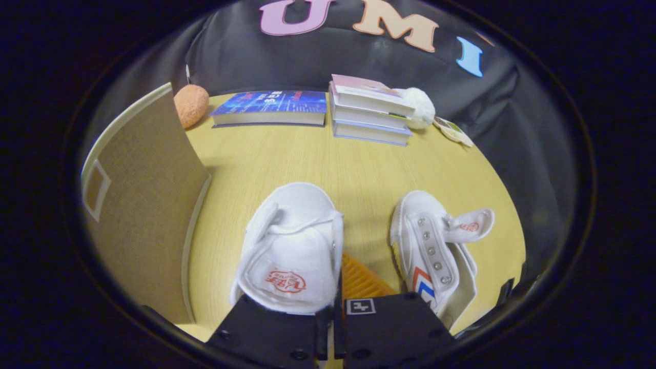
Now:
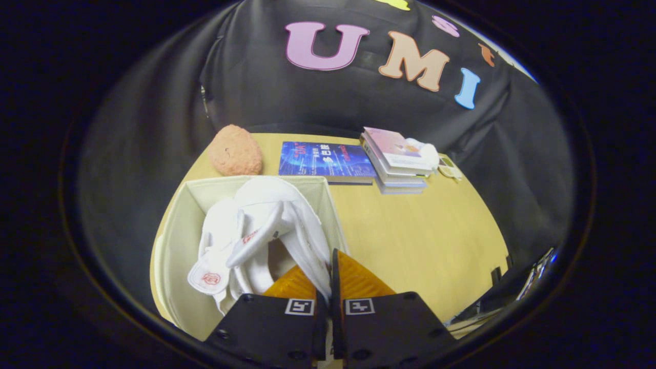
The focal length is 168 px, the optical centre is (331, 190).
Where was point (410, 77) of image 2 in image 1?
[394, 34]
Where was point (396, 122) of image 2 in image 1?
[383, 76]
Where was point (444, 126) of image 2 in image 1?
[448, 90]
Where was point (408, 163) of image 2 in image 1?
[372, 95]
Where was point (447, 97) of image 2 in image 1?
[447, 60]
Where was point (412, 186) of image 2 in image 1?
[385, 130]
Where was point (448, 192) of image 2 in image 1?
[451, 154]
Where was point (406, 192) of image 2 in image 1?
[377, 140]
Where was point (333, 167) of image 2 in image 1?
[271, 105]
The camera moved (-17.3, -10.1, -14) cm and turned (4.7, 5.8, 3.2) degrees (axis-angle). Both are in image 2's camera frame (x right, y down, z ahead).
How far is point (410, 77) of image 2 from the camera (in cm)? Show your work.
Match in image 1: (394, 34)
Lens distortion: too large to triangulate
Depth by eye ≈ 52.0 cm
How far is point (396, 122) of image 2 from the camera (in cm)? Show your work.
Match in image 1: (383, 76)
Lens distortion: too large to triangulate
Depth by eye ≈ 71.0 cm
